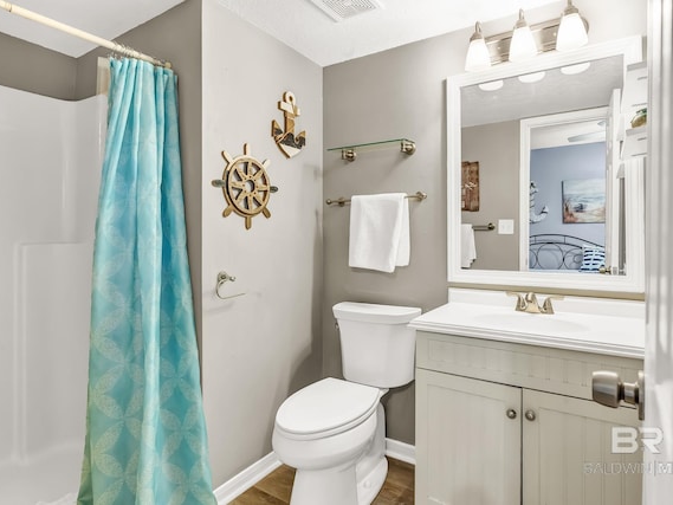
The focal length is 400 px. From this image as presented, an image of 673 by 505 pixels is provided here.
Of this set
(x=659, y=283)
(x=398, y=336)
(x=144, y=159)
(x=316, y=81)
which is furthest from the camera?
(x=316, y=81)

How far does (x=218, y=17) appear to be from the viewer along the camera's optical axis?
175 cm

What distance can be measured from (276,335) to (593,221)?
1.59 m

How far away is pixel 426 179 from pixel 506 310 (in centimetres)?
76

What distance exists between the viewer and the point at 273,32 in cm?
200

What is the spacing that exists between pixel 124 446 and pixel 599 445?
1.76 meters

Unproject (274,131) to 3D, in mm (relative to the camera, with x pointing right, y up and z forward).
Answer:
(-314, 621, 2053)

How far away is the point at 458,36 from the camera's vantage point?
1.93 metres

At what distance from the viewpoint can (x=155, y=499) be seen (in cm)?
162

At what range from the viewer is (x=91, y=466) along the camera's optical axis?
1.62m

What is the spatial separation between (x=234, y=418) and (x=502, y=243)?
1515 mm

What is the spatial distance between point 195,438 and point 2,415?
1018 millimetres

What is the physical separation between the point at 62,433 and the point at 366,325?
162 cm

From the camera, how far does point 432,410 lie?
154 cm

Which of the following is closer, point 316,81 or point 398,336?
point 398,336

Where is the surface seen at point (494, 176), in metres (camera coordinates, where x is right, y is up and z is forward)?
(0.77, 0.37, 1.88)

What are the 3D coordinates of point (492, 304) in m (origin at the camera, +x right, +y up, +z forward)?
(0.75, -0.25, 1.86)

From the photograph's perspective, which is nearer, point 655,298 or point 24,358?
point 655,298

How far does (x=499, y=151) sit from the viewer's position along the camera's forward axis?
73.5 inches

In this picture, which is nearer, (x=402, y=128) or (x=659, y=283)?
(x=659, y=283)

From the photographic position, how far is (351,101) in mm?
2273

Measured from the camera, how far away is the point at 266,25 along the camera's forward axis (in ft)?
6.35

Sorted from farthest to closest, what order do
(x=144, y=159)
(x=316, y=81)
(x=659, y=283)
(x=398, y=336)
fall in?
(x=316, y=81), (x=398, y=336), (x=144, y=159), (x=659, y=283)
